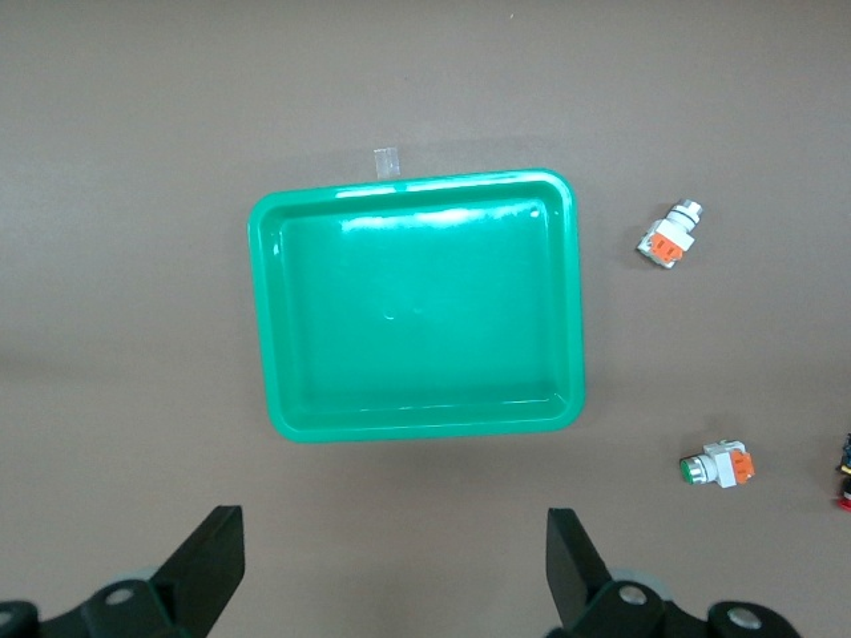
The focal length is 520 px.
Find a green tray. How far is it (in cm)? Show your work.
Pixel: (420, 311)
Opposite edges: (259, 323), (579, 296)
Apparent size = √((579 − 259)² + (323 − 296)²) = 321 px
True size ≈ 32.7 cm
Distance = focal length × true size ÷ apparent size = 520 × 32.7 ÷ 321 = 53.0 cm
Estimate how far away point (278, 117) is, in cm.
53.8
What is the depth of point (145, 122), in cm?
54.9
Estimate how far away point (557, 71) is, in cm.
51.4
